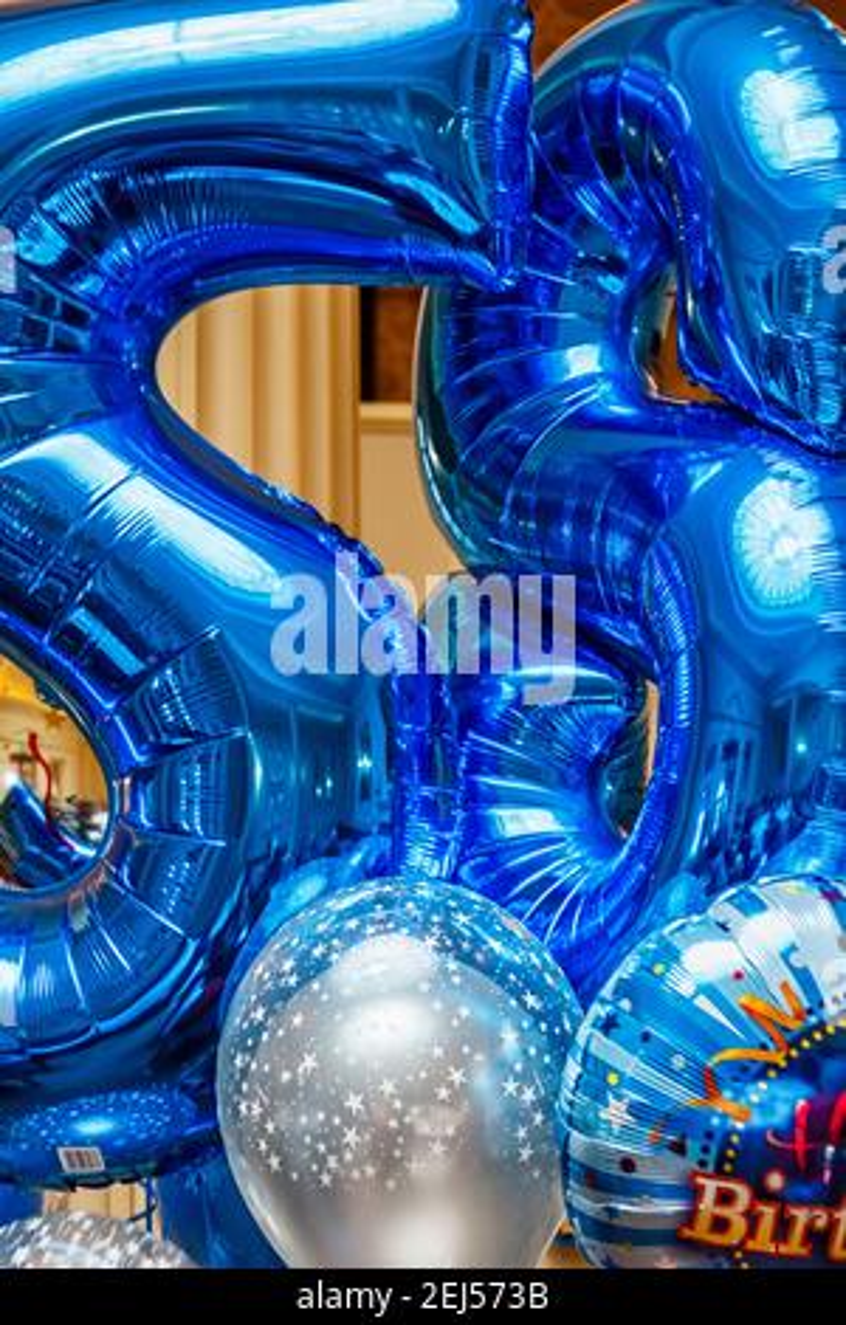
Looking at the picture, what's the actual width of the silver balloon located at (399,1083) in feet? No need to be exact.
Answer: 1 foot
